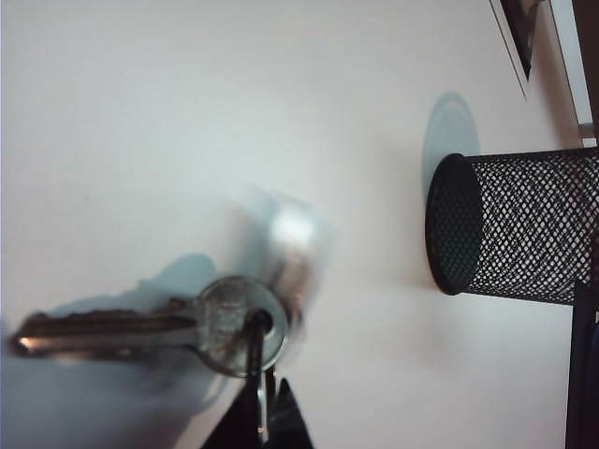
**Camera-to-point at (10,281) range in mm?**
about 79 mm

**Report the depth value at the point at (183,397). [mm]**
about 109 mm

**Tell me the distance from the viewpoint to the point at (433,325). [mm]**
about 234 mm

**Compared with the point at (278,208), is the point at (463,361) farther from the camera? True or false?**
true

